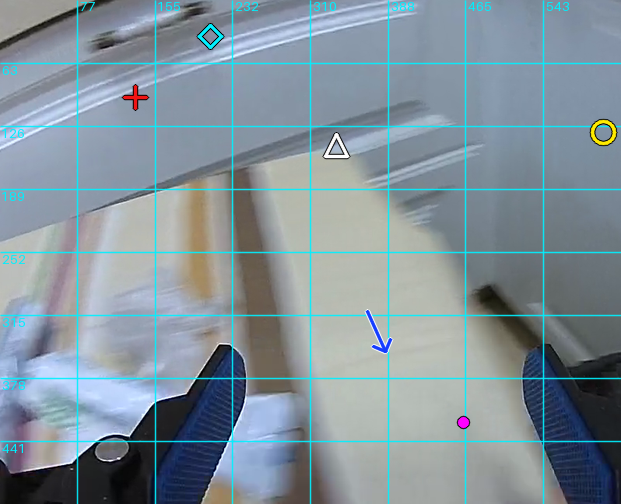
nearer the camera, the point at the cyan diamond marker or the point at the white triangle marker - the point at the cyan diamond marker
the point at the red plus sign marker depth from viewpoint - 18.2 inches
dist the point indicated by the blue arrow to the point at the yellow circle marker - 15.8 inches
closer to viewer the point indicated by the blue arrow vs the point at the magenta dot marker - the point at the magenta dot marker
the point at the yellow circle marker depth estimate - 17.5 inches
